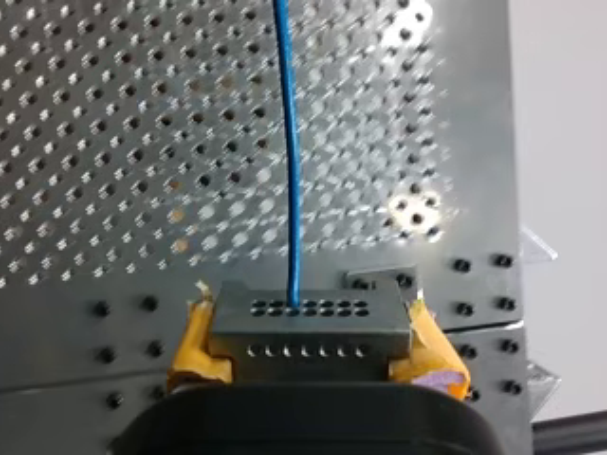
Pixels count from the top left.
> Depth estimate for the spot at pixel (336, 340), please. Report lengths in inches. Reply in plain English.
The spot at pixel (336, 340) is at a depth of 4.5 in.
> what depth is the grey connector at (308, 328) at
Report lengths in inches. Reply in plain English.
In camera coordinates, the grey connector at (308, 328) has a depth of 4.6 in.
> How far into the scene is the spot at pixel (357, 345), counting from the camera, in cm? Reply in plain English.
In this image, the depth of the spot at pixel (357, 345) is roughly 11.6 cm.
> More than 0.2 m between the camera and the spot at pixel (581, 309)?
yep
